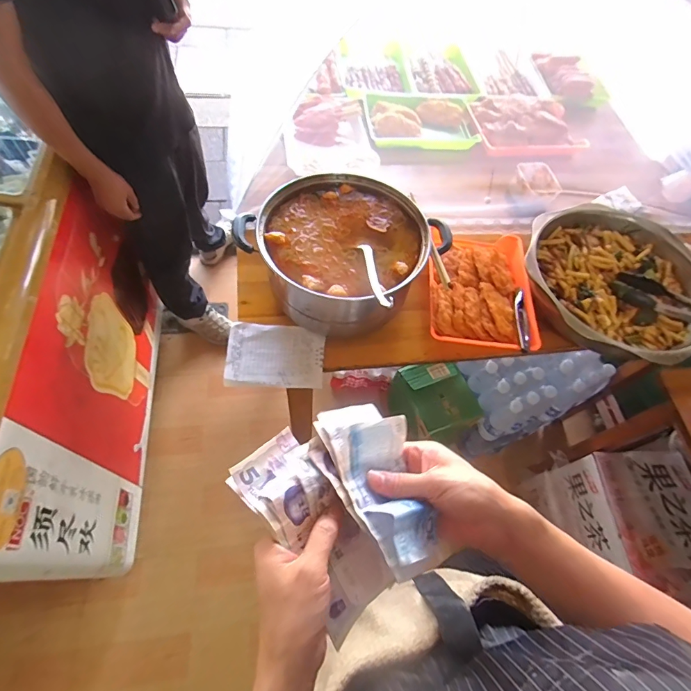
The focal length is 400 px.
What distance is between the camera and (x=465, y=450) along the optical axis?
52.28 inches

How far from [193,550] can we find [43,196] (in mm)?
1068

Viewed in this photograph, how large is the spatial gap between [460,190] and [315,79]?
54.2 cm

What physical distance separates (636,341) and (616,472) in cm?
42.0

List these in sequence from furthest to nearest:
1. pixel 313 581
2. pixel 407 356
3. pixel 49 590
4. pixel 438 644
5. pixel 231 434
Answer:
pixel 231 434 > pixel 49 590 > pixel 407 356 > pixel 438 644 > pixel 313 581

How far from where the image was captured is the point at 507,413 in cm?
119.5

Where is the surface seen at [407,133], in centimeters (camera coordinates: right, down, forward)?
(16.7, -57.6, 109.1)

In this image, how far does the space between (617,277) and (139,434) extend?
130.5 cm

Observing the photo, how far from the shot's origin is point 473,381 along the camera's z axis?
4.016 ft

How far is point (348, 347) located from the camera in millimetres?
746

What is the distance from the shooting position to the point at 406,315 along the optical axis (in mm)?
800

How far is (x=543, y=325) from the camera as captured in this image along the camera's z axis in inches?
31.84

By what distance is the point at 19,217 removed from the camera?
0.764 m

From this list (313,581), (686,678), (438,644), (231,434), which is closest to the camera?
(686,678)

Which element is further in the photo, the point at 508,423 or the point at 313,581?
the point at 508,423

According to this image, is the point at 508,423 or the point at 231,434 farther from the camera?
the point at 231,434

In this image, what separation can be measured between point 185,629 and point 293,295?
42.97 inches

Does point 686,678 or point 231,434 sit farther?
point 231,434

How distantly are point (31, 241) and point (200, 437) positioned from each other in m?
0.837

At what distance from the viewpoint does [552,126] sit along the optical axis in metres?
1.109

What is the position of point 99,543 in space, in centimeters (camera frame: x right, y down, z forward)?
(-57.0, 46.0, 93.3)

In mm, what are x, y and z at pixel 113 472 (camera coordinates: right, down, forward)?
(-586, 320, 1016)

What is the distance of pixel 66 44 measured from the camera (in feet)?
2.341
